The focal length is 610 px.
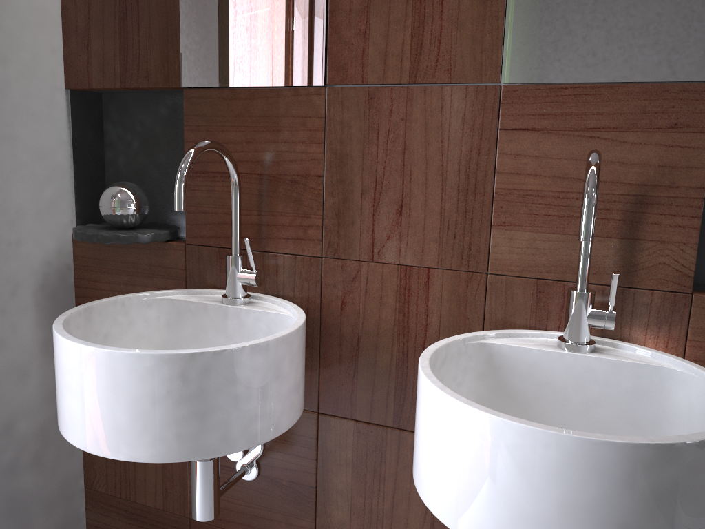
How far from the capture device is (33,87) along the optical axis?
1.27 m

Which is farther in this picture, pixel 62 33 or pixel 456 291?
pixel 62 33

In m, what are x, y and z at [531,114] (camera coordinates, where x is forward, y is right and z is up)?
(0.99, 0.29, 0.24)

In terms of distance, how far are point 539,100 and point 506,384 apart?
0.46m

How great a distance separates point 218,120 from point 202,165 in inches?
3.9

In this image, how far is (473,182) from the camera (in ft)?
3.43

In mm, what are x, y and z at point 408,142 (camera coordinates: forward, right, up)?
(1077, 99, 214)

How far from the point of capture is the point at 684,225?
937 millimetres

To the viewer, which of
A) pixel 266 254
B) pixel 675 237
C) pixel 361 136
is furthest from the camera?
pixel 266 254

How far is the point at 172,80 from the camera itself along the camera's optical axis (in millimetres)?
1238

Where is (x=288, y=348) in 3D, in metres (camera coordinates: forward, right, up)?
(0.97, -0.10, -0.13)

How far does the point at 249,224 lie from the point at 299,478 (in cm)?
54

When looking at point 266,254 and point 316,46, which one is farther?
point 266,254

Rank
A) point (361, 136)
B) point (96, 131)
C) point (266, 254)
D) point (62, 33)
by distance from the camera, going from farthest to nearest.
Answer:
point (96, 131), point (62, 33), point (266, 254), point (361, 136)

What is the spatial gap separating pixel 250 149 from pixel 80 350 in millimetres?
507

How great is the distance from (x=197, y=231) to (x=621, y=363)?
84 centimetres

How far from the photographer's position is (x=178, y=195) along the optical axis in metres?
1.00

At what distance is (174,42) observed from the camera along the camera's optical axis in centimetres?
122

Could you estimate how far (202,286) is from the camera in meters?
1.29

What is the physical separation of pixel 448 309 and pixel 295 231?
13.0 inches

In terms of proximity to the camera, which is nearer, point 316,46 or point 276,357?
point 276,357

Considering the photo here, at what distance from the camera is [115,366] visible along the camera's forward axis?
0.86 m

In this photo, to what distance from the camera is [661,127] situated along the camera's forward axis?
93cm
